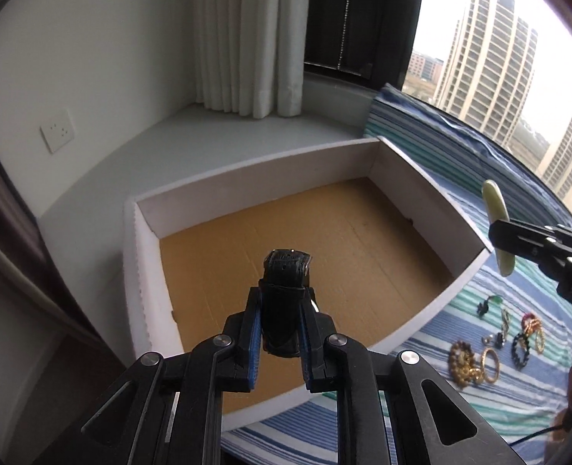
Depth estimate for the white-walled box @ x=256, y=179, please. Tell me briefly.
It's roughly 374 mm from the lens.
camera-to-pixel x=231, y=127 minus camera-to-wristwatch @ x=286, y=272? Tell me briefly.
By about 520 mm.
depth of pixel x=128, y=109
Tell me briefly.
I'd estimate 520 mm.
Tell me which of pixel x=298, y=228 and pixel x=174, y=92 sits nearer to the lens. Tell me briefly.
That would be pixel x=298, y=228.
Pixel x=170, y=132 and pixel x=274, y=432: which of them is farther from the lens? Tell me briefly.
Pixel x=170, y=132, it's more distant.
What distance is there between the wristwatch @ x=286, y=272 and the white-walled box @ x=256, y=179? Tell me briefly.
Just about 292 mm.
